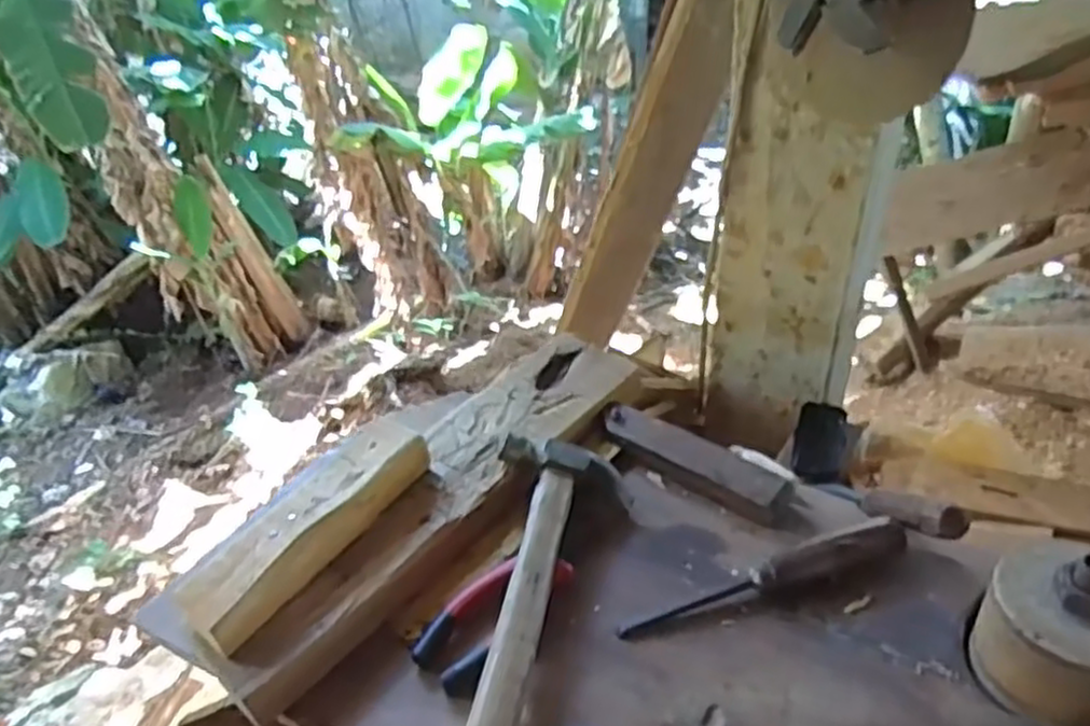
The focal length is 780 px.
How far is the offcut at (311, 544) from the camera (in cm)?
61.3
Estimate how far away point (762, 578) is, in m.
0.59
